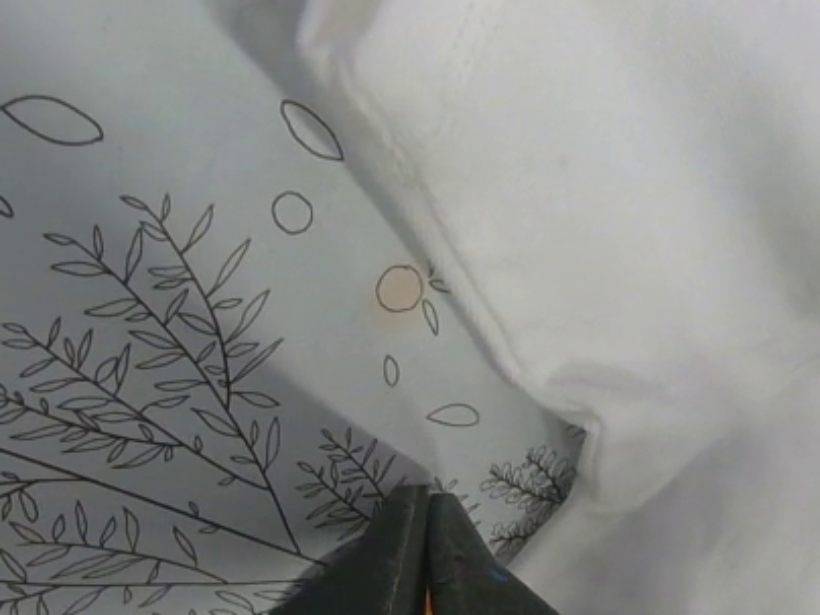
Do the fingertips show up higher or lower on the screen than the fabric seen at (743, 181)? In the shot, the fingertips appear lower than the fabric seen at (743, 181).
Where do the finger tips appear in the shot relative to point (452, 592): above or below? In the shot, the finger tips are above point (452, 592).
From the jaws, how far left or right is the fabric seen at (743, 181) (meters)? Just about 0.058m right.
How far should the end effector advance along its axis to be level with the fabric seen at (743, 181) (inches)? 1.8in.
